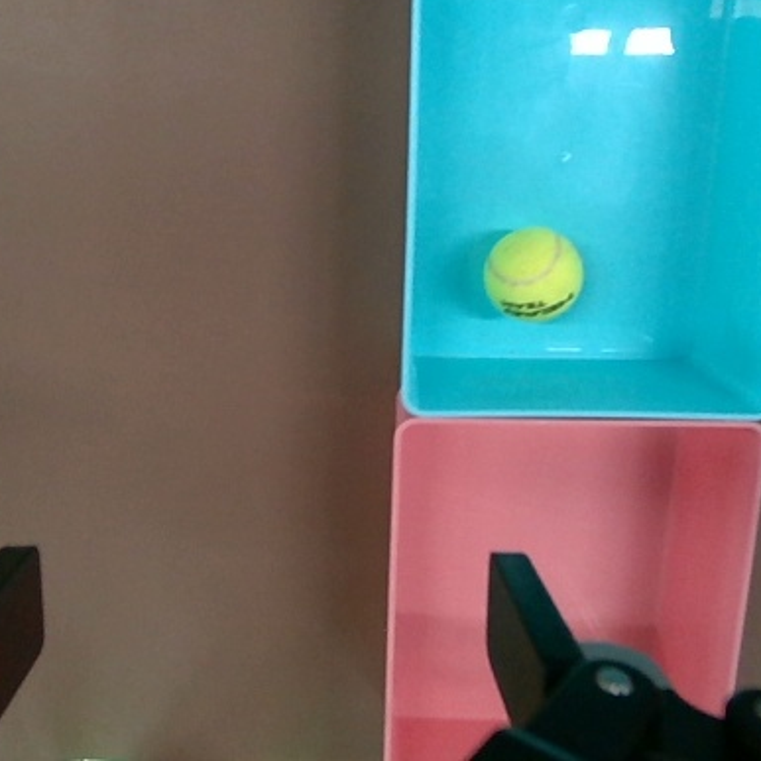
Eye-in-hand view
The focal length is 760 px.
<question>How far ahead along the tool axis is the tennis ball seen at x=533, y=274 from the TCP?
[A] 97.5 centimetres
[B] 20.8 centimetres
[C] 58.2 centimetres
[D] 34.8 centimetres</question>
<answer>[D]</answer>
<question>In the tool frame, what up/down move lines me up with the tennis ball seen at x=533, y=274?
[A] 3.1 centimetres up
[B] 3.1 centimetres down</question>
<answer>[A]</answer>
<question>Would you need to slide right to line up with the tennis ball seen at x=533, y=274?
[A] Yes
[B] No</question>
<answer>[A]</answer>
